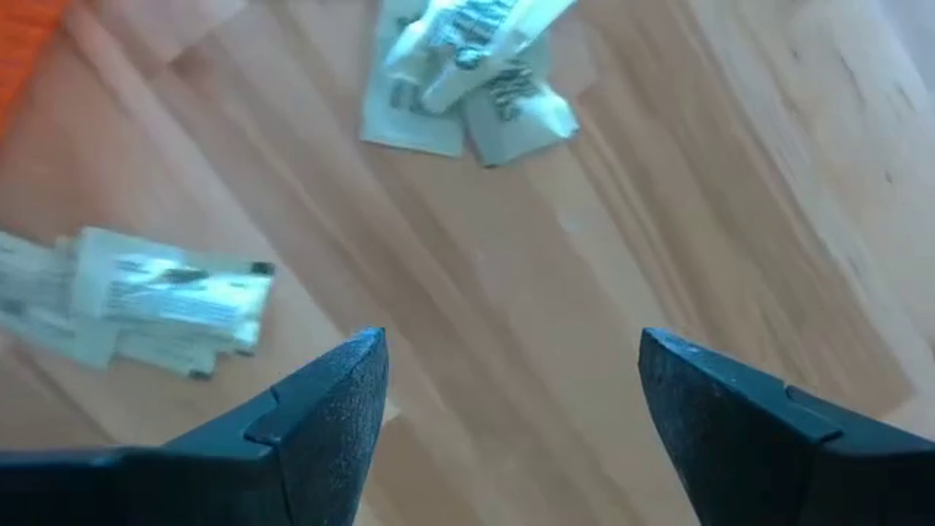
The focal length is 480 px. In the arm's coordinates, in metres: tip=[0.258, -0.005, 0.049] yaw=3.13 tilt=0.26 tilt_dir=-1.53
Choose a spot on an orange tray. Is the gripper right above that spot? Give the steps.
Orange tray: at (24, 44)
Where the gripper would land: (507, 299)
Offset right in the picture ≈ -0.149 m
Offset up in the picture ≈ 0.081 m
Picture right, in the arm's axes = (cos(yaw), sin(yaw)) = (cos(3.13), sin(3.13)) = (-1.000, 0.012)
Picture up, in the arm's axes = (-sin(yaw), cos(yaw)) = (-0.012, -1.000)
Move = offset right × picture right + offset up × picture up = -0.149 × (-1.000, 0.012) + 0.081 × (-0.012, -1.000) = (0.148, -0.083) m
New position = tip + move = (0.258, -0.005) + (0.148, -0.083) = (0.406, -0.088) m
Distance to move = √(0.148² + (-0.083)²) = 0.170 m
Lined up (within 0.02 m)? 0.170 ≥ 0.02, so no
